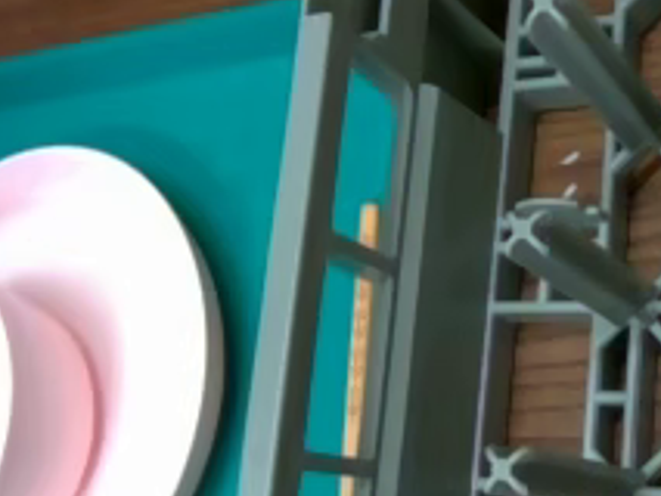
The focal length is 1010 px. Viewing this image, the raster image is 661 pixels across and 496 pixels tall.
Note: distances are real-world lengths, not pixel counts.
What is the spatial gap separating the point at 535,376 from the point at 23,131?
268 mm

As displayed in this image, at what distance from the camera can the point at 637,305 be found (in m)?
0.26

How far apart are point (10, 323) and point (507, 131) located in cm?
18.9

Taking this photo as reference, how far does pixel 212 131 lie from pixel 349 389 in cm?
12.6

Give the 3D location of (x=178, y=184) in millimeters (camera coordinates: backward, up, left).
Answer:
(-409, 23, 54)

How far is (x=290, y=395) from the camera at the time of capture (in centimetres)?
22.9

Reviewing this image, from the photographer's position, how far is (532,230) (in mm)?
210

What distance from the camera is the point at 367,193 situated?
1.159ft

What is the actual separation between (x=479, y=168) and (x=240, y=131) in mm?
127

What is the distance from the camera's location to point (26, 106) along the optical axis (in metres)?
0.47

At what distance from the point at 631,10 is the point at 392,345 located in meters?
0.13

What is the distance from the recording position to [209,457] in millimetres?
360

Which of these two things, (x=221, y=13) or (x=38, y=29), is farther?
(x=38, y=29)

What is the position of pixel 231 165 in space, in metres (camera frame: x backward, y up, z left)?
(-0.395, 0.029, 0.034)

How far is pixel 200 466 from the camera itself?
34.9 cm

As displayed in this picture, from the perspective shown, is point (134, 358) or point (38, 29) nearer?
point (134, 358)

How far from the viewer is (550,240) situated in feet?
0.70

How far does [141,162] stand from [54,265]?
2.08 inches

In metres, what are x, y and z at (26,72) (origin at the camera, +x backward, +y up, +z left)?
(-0.461, 0.070, 0.119)

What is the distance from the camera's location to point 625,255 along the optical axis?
0.946 ft
